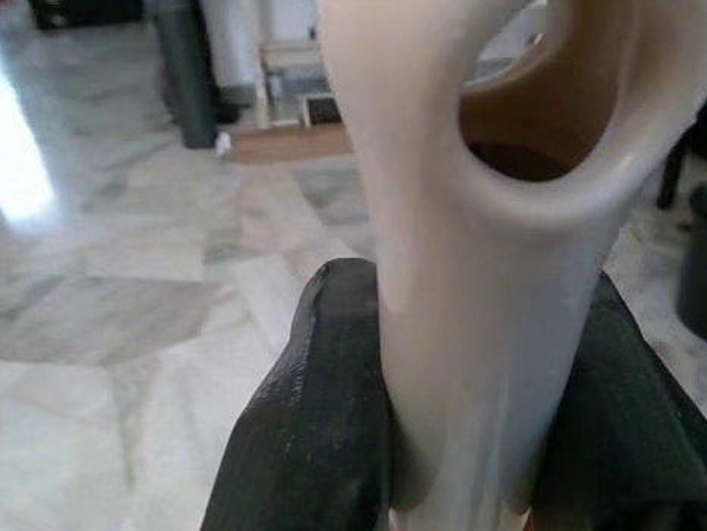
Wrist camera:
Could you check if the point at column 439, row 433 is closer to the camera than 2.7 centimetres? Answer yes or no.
No
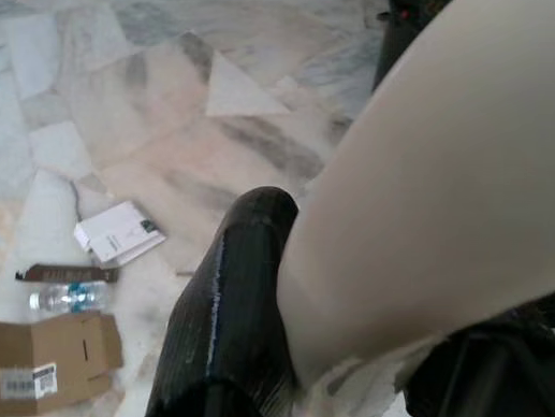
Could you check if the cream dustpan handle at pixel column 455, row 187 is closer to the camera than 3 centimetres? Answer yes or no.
No
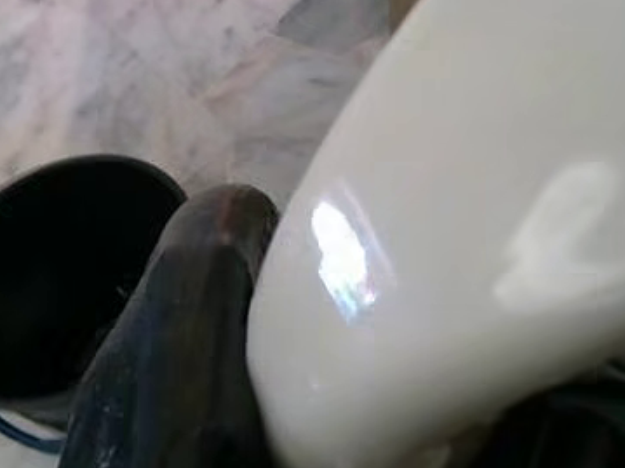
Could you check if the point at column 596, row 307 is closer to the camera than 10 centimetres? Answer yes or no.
Yes
